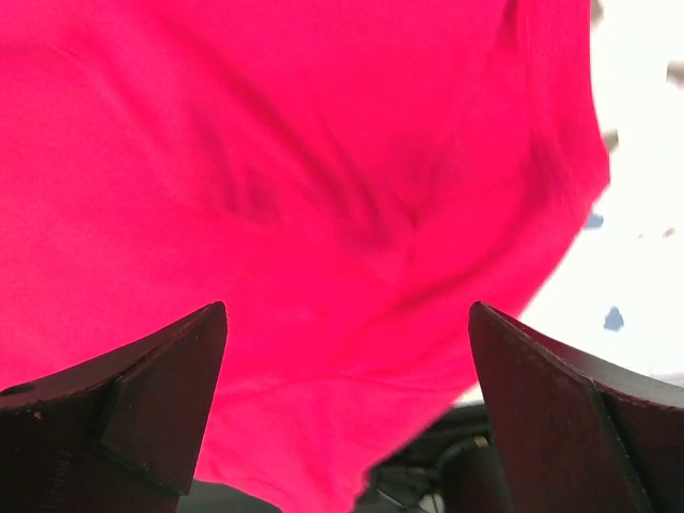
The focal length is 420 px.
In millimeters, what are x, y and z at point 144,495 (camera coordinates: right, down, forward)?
(-45, 51, 91)

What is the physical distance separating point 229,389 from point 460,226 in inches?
6.86

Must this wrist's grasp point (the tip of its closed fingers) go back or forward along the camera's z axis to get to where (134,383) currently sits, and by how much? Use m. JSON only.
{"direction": "back", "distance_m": 0.063}

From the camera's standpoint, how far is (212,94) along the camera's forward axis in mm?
188

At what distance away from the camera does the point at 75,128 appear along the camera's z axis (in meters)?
0.19

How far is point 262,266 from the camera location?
9.02 inches

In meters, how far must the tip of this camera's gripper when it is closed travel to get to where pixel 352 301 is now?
0.09

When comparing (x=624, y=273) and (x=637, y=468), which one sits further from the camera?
(x=624, y=273)

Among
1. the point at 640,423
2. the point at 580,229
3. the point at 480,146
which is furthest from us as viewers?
the point at 580,229

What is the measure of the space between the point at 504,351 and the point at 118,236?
19.9cm

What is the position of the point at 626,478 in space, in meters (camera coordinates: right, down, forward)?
(0.044, 0.034, 0.065)

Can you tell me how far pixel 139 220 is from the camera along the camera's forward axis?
21.6 centimetres

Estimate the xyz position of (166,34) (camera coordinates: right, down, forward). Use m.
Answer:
(-0.078, -0.097, 0.177)

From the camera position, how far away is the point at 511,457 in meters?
0.11

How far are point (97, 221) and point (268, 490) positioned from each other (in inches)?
8.54

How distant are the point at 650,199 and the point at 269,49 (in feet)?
0.67

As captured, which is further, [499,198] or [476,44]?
[499,198]

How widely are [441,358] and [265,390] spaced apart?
0.372ft

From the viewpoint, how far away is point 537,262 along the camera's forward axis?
22.7cm

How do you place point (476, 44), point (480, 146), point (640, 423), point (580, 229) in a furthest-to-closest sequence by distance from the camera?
1. point (580, 229)
2. point (480, 146)
3. point (476, 44)
4. point (640, 423)

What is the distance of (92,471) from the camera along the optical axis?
72 millimetres

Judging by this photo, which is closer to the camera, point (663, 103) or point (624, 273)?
point (663, 103)

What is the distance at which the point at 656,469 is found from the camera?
60 millimetres

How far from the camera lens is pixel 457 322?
0.24 meters

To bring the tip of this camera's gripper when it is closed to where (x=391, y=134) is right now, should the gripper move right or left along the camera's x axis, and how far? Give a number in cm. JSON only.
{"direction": "right", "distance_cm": 2.1}

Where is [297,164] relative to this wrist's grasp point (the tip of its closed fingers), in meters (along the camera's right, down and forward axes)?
(-0.024, -0.066, 0.055)

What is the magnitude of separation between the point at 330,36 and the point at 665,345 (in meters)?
0.27
